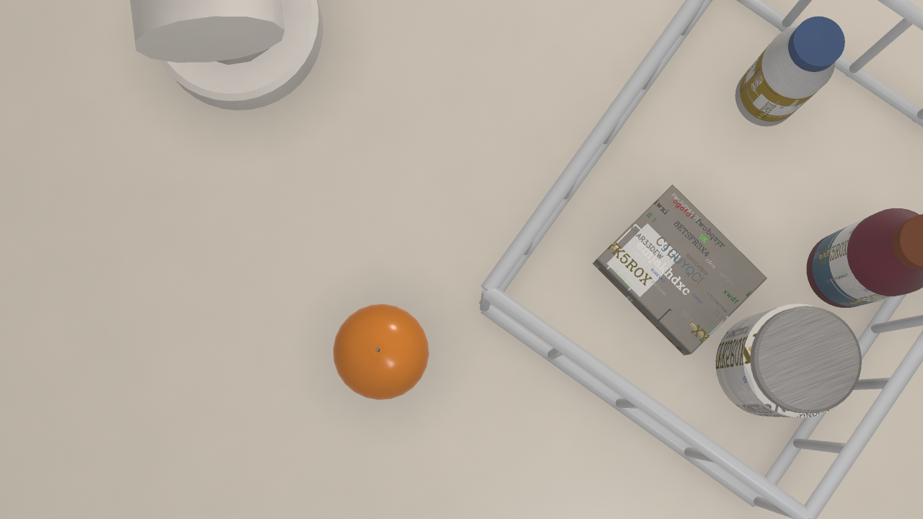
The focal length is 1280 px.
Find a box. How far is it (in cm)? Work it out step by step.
Position in the image: (679, 271)
Edges: (632, 223), (727, 318)
Apparent size = √((727 − 632)² + (318 − 223)²) = 134 px
Actual size ≈ 8.7 cm
Distance from the camera = focal length × actual size / apparent size = 1280 × 8.7 / 134 = 83.1 cm
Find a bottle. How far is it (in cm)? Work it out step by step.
Position in the image: (789, 71)
Edges: (767, 47), (814, 94)
Apparent size = √((814 − 767)² + (94 − 47)²) = 66 px
Actual size ≈ 4.1 cm
Distance from the camera = focal length × actual size / apparent size = 1280 × 4.1 / 66 = 79.5 cm
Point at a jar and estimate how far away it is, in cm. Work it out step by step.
Position in the image: (789, 362)
Edges: (788, 304), (788, 417)
Apparent size = 417 − 304 = 113 px
Actual size ≈ 6.8 cm
Distance from the camera = focal length × actual size / apparent size = 1280 × 6.8 / 113 = 77.0 cm
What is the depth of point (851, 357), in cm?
75.1
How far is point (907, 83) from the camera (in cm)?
88.4
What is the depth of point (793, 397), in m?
0.75
